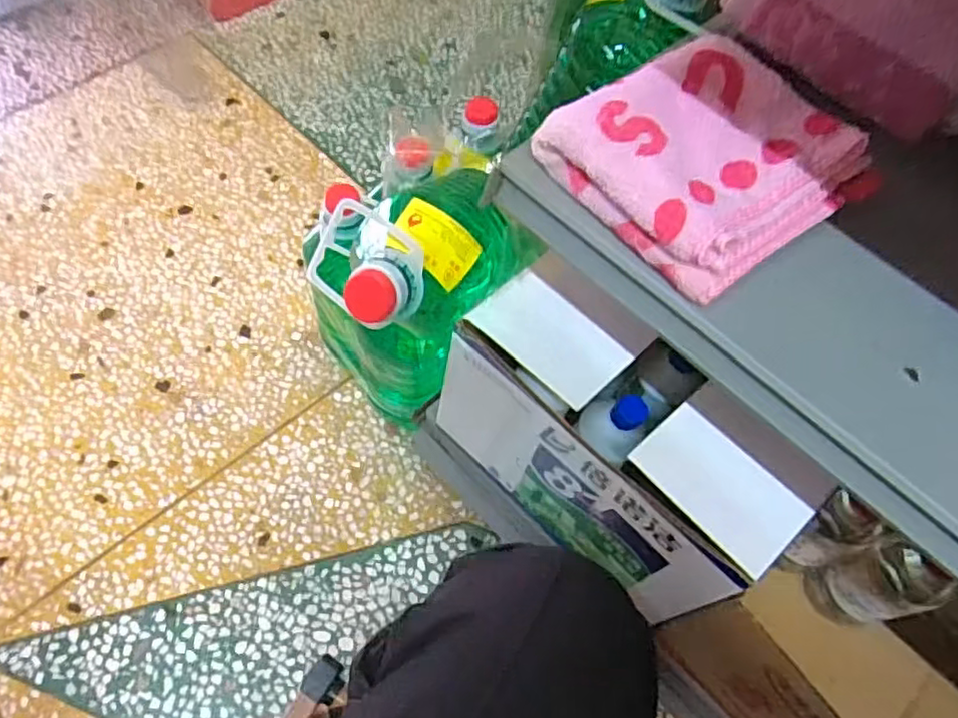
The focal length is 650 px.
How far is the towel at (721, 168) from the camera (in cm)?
44.3
